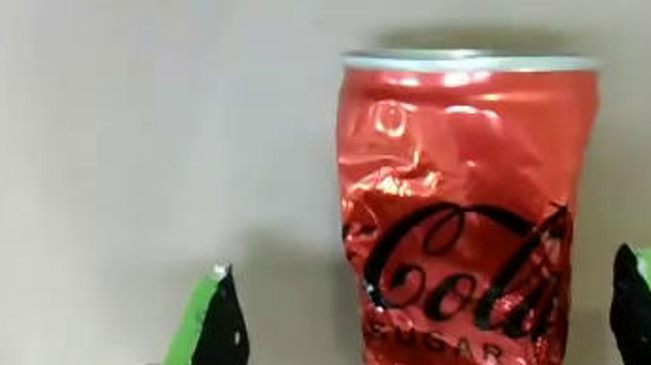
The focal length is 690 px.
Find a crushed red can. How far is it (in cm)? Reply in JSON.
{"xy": [460, 142], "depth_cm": 11.9}
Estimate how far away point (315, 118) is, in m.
0.151
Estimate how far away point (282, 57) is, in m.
0.150
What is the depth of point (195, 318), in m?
0.116
